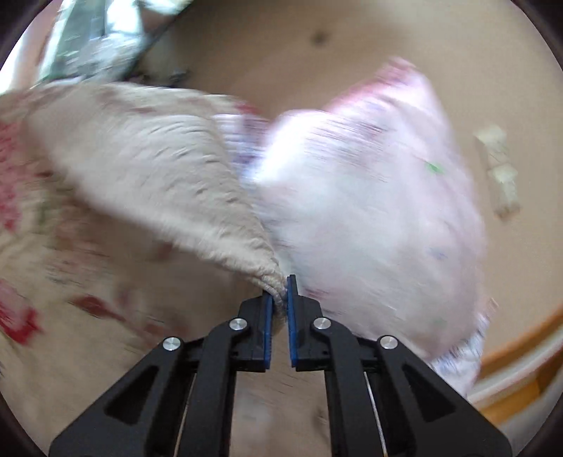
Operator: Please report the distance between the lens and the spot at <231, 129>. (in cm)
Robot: Roughly 29.0 cm from the viewpoint.
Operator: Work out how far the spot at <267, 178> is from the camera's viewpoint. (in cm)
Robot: 28.7 cm, roughly.
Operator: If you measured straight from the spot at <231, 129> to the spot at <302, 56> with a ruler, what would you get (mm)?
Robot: 256 mm or so.
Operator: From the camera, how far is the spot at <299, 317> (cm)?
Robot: 8.2 cm from the camera.
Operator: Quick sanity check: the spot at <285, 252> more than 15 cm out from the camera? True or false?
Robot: True.
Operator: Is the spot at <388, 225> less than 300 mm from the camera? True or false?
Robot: True.
